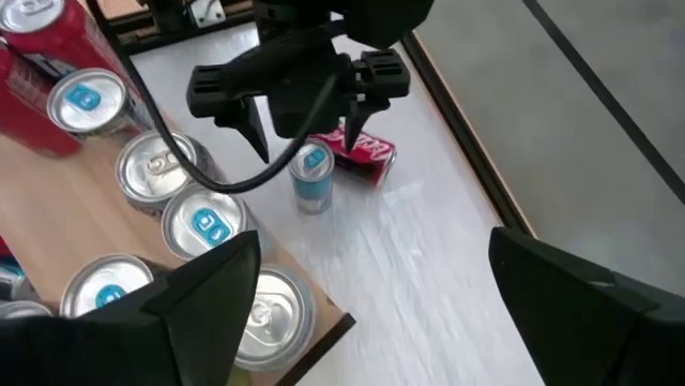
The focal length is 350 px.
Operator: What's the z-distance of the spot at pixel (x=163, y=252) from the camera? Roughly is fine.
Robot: around 34 centimetres
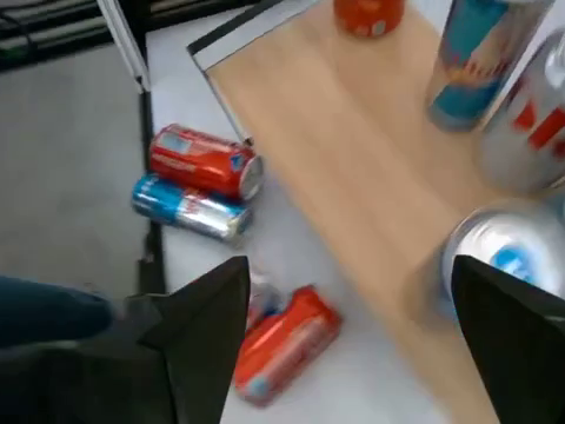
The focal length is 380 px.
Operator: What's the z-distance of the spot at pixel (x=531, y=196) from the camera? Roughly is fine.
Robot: around 27 centimetres
